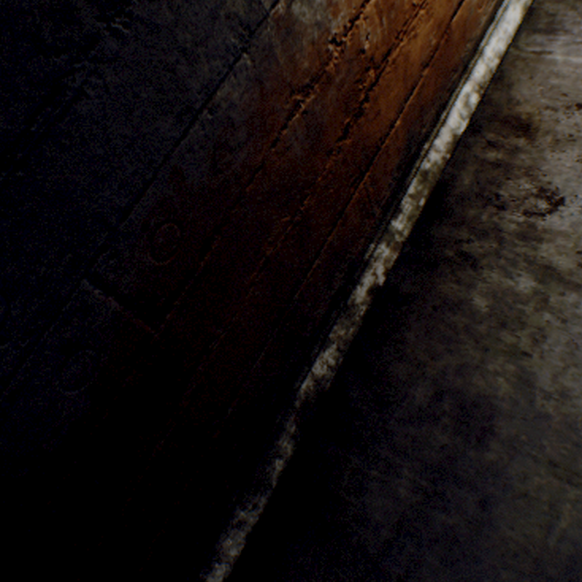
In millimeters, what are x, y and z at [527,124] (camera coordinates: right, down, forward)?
(1196, -880, 2765)

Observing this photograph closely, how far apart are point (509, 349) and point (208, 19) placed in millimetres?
1876

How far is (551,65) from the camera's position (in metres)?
2.87

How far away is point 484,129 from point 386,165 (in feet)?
2.71

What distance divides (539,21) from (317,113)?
2.12m

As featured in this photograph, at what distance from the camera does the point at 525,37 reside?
2989mm

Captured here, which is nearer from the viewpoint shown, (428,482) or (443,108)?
(428,482)

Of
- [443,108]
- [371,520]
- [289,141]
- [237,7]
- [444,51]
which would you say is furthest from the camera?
[443,108]

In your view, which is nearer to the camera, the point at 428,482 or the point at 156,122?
the point at 156,122

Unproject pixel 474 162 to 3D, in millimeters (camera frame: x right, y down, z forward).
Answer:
(930, -685, 2756)

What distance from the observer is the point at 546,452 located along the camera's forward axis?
2199 mm

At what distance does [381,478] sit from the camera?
7.54 ft

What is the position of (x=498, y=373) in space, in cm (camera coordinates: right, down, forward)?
(83, 31, 234)

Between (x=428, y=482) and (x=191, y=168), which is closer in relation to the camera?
(x=191, y=168)

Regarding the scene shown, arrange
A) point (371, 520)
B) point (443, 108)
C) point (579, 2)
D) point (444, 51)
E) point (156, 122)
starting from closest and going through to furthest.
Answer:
point (156, 122) → point (371, 520) → point (444, 51) → point (443, 108) → point (579, 2)

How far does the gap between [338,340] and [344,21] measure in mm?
1404

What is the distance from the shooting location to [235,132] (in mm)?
1332

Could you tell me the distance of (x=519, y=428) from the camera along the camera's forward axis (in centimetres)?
225

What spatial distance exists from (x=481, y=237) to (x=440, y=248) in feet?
0.62

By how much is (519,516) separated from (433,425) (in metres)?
0.39

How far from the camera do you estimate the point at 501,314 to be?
2.43m

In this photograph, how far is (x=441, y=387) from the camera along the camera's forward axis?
2.38m

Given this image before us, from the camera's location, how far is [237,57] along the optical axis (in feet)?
4.00
